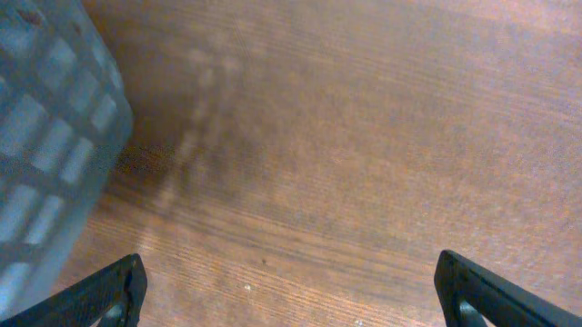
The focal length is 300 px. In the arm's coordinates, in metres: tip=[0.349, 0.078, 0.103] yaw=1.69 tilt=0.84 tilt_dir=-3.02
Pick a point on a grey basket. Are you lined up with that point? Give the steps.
Grey basket: pixel (65, 113)
Spot straight below the gripper: (290, 276)
Error right in the picture ≈ -0.124 m
Error up in the picture ≈ 0.080 m
Picture right, in the arm's axes = (cos(yaw), sin(yaw)) = (cos(1.69), sin(1.69)) = (-0.119, 0.993)
Picture up, in the arm's axes = (-sin(yaw), cos(yaw)) = (-0.993, -0.119)
Move = error right × picture right + error up × picture up = -0.124 × (-0.119, 0.993) + 0.080 × (-0.993, -0.119) = (-0.065, -0.133) m
Goal = tip + move = (0.349, 0.078) + (-0.065, -0.133) = (0.284, -0.055) m
Distance to move = √((-0.065)² + (-0.133)²) = 0.148 m
Lined up (within 0.02 m)? 0.148 ≥ 0.02, so no
